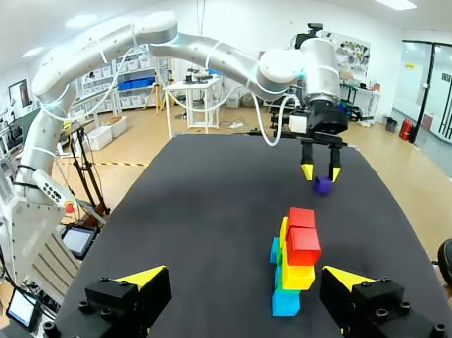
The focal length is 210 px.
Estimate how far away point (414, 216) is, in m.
1.579
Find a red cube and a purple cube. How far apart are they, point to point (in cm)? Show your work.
Red cube: at (302, 242), depth ~ 20.7 cm
Purple cube: at (322, 185), depth ~ 46.9 cm
Gap in the image plane ~ 13.1 cm
Depth gap = 46.9 - 20.7 = 26.2 cm
Distance = sqrt(gap in the image plane**2 + depth gap**2) = sqrt(13.1**2 + 26.2**2) = 29.3 cm
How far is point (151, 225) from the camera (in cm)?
36.4
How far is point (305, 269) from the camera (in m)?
0.212
